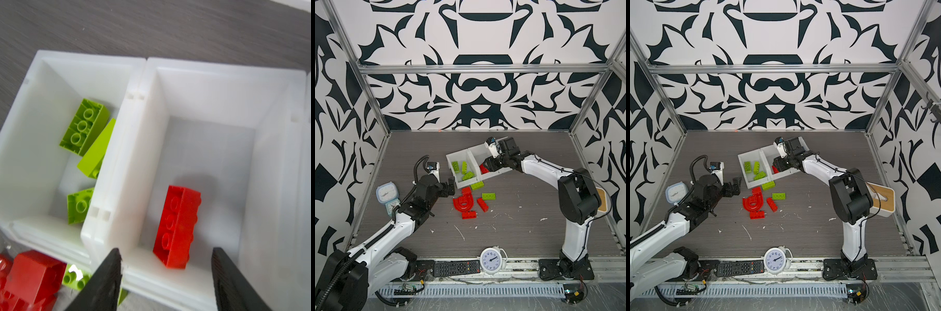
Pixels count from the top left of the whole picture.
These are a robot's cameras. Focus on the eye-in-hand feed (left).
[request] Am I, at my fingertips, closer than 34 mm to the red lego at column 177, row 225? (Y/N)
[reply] N
